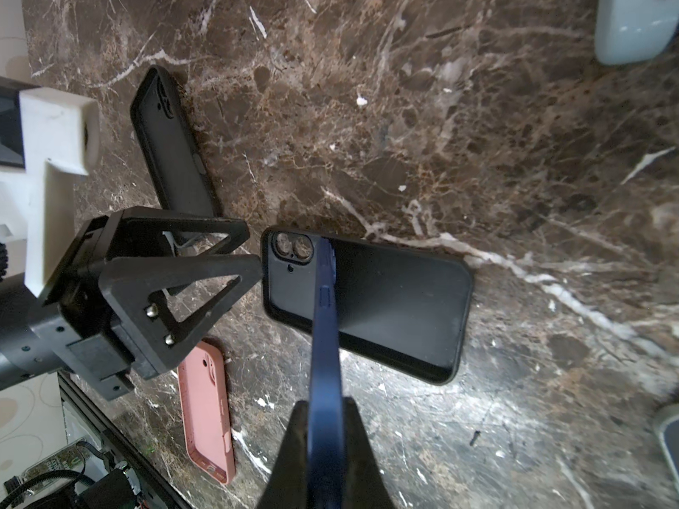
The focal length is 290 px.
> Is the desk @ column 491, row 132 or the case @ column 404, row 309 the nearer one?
the desk
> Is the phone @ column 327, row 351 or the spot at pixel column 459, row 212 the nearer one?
the phone @ column 327, row 351
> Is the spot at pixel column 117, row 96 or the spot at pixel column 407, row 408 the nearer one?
the spot at pixel column 407, row 408
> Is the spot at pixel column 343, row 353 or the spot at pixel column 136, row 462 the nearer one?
the spot at pixel column 343, row 353
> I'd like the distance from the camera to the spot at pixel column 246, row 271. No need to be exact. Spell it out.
seventeen centimetres
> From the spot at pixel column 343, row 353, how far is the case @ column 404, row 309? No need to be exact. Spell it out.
six centimetres
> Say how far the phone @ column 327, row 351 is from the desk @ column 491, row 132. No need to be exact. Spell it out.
thirteen centimetres
